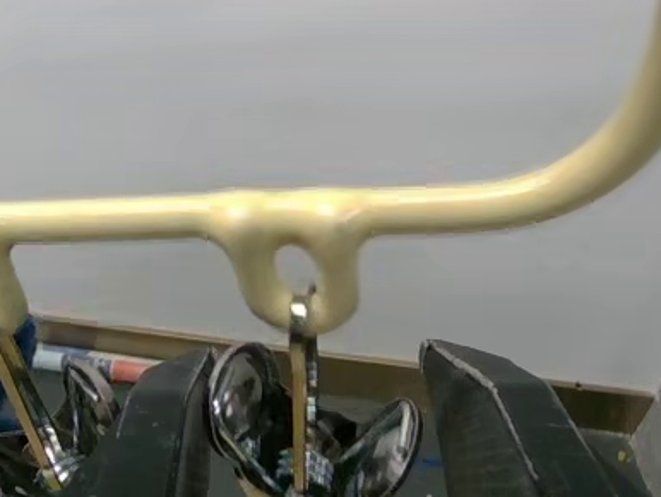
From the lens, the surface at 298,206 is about 87 mm away.
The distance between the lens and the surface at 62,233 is 93 mm.
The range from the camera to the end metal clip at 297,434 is 105 mm.
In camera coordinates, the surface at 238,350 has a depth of 100 mm.
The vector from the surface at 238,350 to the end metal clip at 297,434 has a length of 17 mm.
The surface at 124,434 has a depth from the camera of 72 mm.
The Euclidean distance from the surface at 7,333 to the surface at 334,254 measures 52 mm.
